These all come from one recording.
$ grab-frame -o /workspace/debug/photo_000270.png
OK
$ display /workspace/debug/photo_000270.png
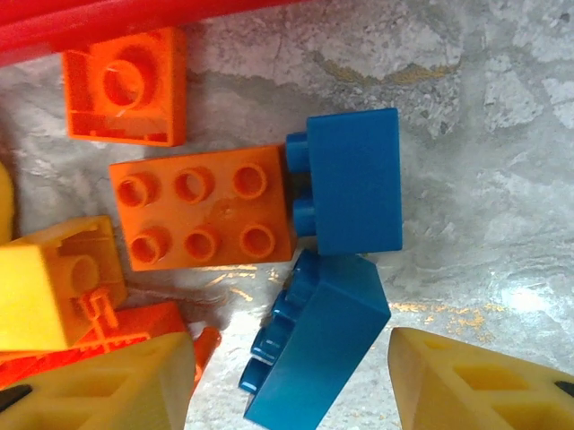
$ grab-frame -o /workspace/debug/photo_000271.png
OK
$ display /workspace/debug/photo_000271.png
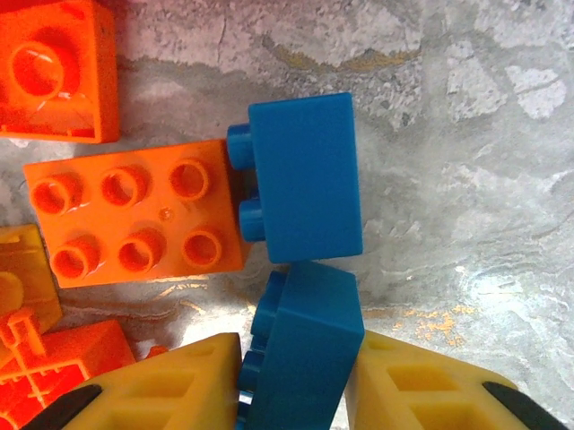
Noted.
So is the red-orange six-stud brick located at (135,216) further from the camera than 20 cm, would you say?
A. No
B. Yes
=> A.
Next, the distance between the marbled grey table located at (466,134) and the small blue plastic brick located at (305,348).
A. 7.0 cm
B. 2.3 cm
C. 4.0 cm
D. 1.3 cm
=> A.
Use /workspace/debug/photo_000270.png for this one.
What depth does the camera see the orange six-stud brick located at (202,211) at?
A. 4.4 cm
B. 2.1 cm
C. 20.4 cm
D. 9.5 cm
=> D.
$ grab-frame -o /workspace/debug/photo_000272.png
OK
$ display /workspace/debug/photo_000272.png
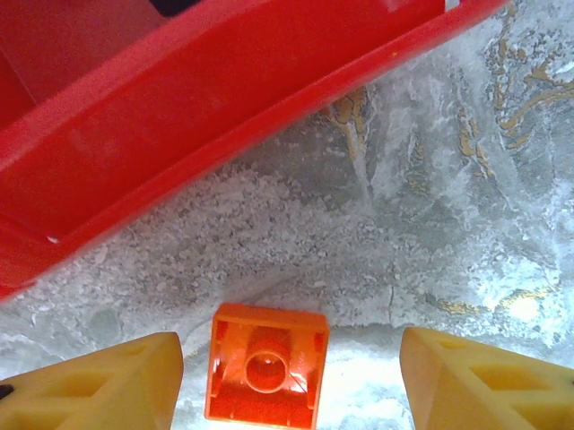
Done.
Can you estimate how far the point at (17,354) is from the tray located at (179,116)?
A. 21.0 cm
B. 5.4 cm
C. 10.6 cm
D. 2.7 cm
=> C.
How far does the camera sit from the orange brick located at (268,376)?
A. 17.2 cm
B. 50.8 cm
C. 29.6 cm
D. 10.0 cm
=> D.
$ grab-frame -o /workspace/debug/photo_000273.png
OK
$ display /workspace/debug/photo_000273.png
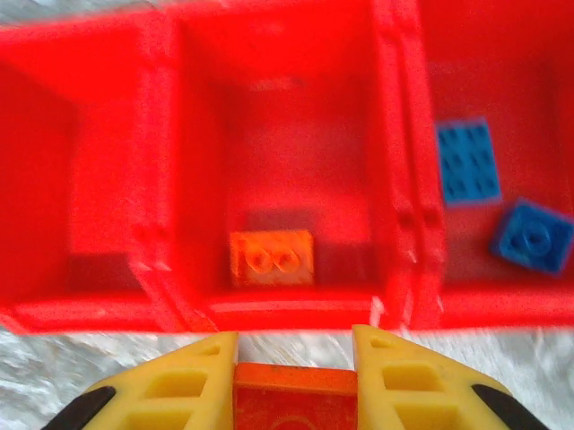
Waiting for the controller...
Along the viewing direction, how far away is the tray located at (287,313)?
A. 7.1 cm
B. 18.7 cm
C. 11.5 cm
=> B.
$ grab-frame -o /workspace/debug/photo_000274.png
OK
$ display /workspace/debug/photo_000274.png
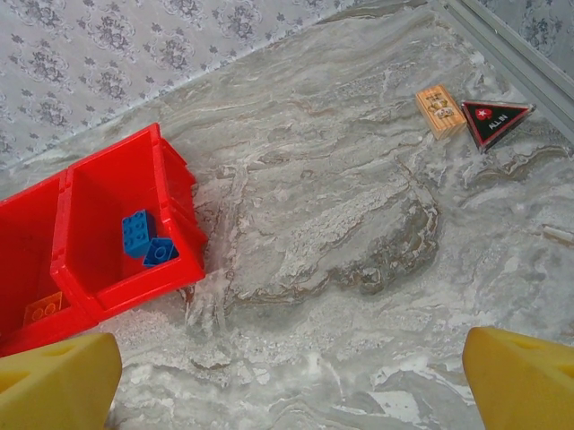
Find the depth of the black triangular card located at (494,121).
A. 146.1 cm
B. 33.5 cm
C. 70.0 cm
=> B.
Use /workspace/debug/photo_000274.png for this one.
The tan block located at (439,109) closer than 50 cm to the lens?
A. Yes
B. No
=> A.
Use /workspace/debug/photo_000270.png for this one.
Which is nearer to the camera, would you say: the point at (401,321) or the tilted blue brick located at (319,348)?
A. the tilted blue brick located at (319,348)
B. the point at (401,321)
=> A.
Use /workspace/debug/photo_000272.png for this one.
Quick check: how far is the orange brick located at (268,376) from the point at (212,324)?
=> 2.4 cm
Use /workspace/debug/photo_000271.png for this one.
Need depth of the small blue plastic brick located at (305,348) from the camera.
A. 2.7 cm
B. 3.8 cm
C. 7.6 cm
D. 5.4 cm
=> C.
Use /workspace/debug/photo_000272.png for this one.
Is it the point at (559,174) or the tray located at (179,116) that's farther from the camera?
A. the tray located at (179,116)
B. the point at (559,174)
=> B.
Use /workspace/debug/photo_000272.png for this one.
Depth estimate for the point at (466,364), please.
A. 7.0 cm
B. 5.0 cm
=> A.
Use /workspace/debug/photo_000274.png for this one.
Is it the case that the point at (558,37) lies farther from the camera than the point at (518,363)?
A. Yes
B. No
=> A.
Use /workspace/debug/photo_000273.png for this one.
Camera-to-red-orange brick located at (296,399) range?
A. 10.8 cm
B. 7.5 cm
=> B.
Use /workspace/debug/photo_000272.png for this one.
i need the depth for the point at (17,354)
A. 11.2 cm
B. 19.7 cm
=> A.
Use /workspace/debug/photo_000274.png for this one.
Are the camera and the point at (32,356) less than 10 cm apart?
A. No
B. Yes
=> B.
